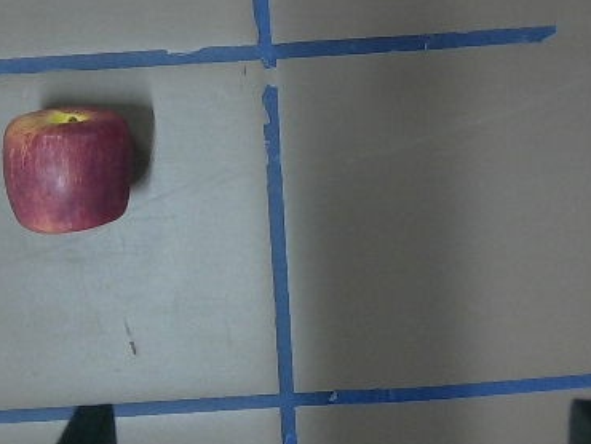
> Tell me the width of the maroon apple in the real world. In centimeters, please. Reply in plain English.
Maybe 7.2 centimeters.
